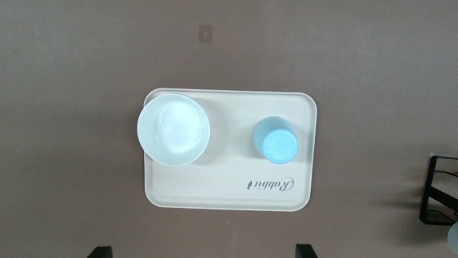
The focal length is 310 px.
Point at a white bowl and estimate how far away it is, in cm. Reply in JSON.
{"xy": [173, 127], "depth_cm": 54.3}
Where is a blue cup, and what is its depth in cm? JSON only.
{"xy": [274, 138], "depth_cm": 47.1}
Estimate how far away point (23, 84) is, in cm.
55.0
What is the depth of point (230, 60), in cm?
54.0
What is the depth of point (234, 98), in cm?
55.1
